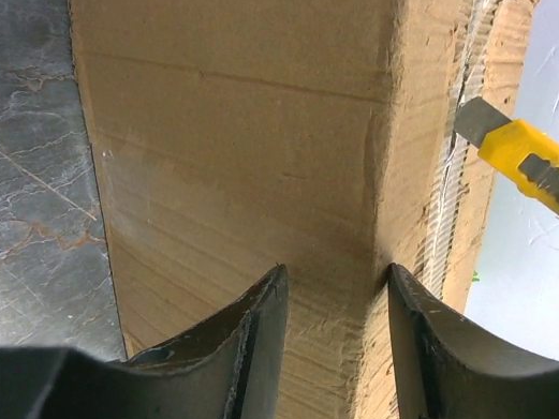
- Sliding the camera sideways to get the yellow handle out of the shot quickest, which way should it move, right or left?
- Left.
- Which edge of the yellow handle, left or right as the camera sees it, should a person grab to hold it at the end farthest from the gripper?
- Right.
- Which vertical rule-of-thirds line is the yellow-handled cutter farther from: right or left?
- Left.
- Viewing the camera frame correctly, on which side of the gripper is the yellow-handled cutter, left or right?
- Right.
